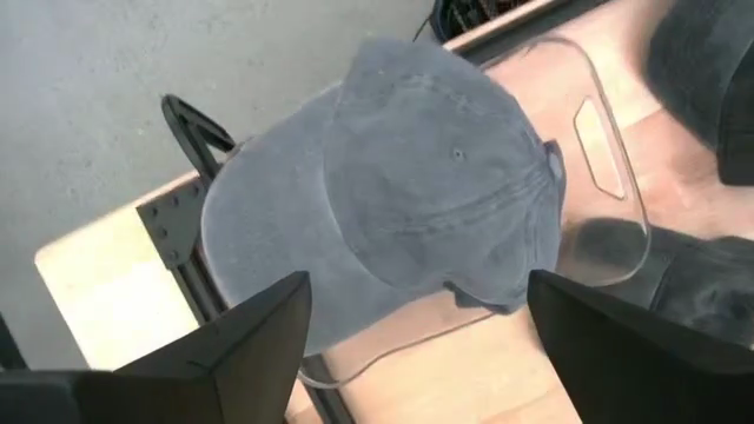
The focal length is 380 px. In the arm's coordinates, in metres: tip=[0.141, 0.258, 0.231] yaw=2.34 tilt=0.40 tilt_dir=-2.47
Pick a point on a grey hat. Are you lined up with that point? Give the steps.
Grey hat: at (391, 194)
Spot straight below the gripper: (390, 259)
Offset right in the picture ≈ 0.001 m
Offset up in the picture ≈ 0.037 m
Picture right, in the arm's axes = (cos(yaw), sin(yaw)) = (cos(2.34), sin(2.34)) = (-0.696, 0.718)
Picture up, in the arm's axes = (-sin(yaw), cos(yaw)) = (-0.718, -0.696)
Move = offset right * picture right + offset up * picture up = 0.001 * (-0.696, 0.718) + 0.037 * (-0.718, -0.696) = (-0.027, -0.025) m
Target = tip + move = (0.141, 0.258) + (-0.027, -0.025) = (0.114, 0.233) m
Length of the move = sqrt((-0.027)^2 + (-0.025)^2) = 0.037 m
Lined up (within 0.02 m)? 0.037 >= 0.02, so no
